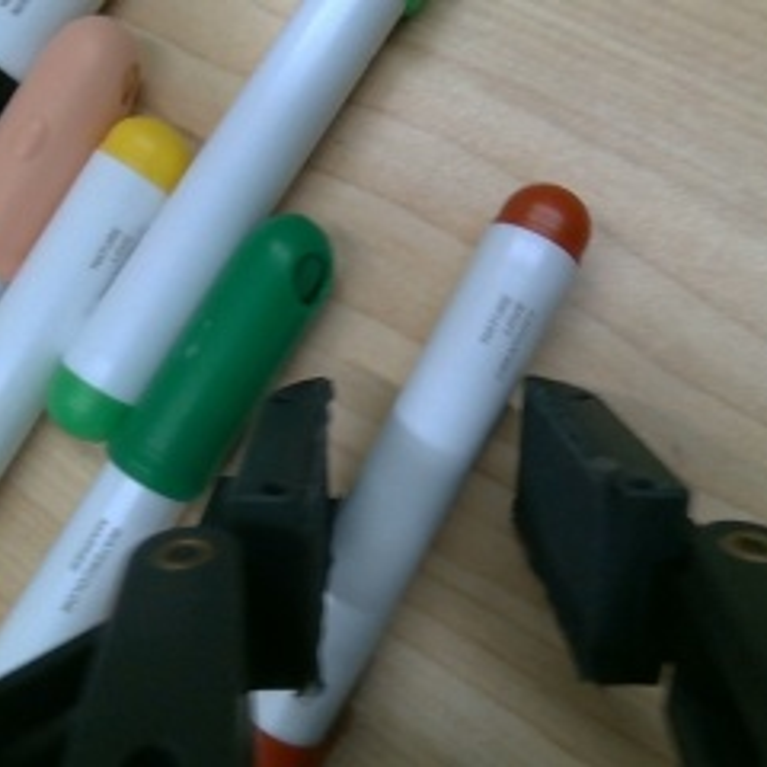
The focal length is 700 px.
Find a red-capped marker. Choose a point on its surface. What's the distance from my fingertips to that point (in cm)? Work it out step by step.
Where the fingertips would meet: pixel (421, 424), depth ≈ 11.2 cm
Red-capped marker: pixel (458, 385), depth ≈ 10.1 cm
Ahead = object depth - fingertip depth = 10.1 - 11.2 = -1.1 cm
Right of the fingertips ≈ 0.5 cm
Down from the fingertips ≈ -0.6 cm
Straight-line distance = √(ahead² + right² + down²) = √((-1.1)² + 0.5² + (-0.6)²) = 1.3 cm
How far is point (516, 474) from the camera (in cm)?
11.1
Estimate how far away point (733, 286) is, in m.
0.110
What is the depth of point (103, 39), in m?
0.114
